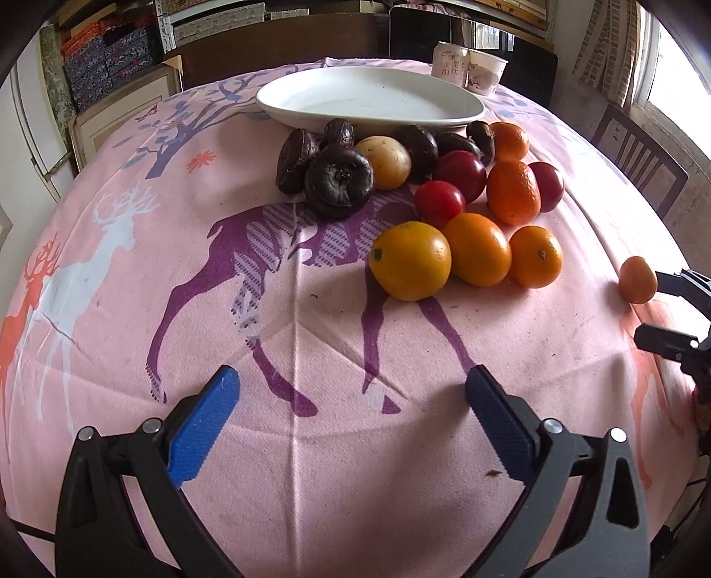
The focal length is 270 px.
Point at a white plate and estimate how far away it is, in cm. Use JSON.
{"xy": [378, 99], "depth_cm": 28.2}
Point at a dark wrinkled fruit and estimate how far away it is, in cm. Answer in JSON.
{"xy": [339, 177], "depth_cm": 15.1}
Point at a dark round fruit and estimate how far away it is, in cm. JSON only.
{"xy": [413, 137], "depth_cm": 16.6}
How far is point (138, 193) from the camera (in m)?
0.192
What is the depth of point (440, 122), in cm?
17.8
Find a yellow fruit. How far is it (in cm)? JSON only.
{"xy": [411, 258], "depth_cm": 11.1}
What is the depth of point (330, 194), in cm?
15.0
